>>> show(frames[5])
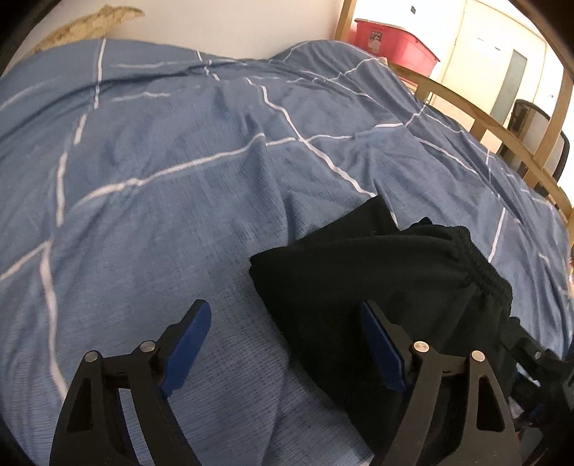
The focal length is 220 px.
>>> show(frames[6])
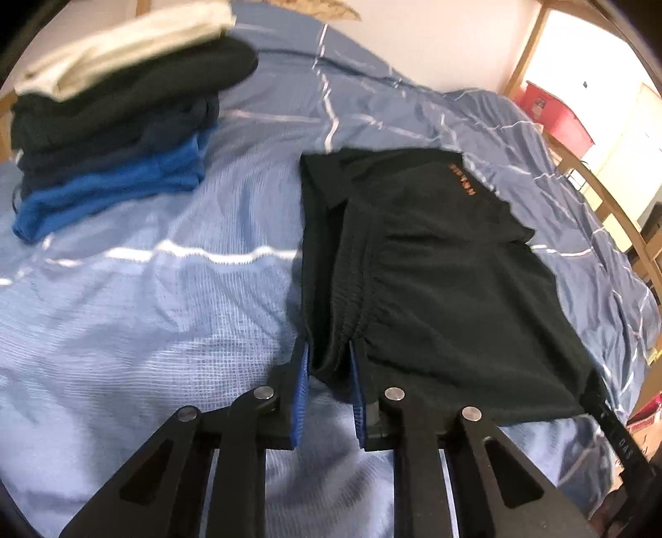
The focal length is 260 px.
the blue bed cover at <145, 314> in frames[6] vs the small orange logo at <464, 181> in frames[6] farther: small orange logo
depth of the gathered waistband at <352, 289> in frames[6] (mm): 153
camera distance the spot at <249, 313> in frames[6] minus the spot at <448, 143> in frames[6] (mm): -299
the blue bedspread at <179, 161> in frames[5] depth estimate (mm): 194
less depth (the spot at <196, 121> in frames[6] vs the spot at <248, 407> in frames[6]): spot at <248, 407> in frames[6]
